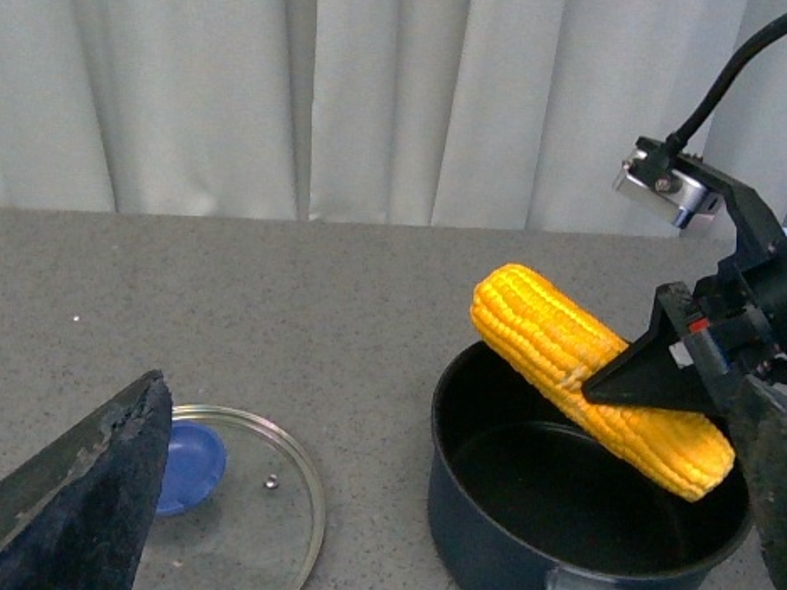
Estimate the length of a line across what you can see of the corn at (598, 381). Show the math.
Actual span ~ 14.7 cm
Endpoints: (482, 282), (717, 483)
Span in pixels = sqrt((717 - 482)**2 + (483 - 282)**2) = 309 px
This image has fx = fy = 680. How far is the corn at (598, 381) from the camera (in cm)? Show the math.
Depth = focal length * actual span / span in pixels = 680 * 14.7 / 309 = 32.3 cm
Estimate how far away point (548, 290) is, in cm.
36.1
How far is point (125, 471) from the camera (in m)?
0.084
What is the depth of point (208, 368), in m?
0.504
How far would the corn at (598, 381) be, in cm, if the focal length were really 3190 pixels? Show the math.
Depth = focal length * actual span / span in pixels = 3190 * 14.7 / 309 = 151.8 cm
